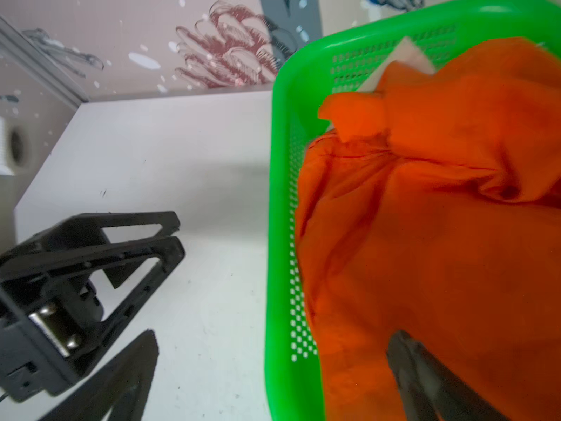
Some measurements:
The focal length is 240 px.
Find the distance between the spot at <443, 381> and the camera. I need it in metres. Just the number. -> 0.069
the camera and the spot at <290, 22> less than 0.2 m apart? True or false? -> False.
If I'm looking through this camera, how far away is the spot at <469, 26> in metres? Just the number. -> 0.231
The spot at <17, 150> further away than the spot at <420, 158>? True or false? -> False.
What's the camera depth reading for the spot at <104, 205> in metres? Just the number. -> 0.405
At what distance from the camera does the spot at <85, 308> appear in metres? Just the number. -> 0.128
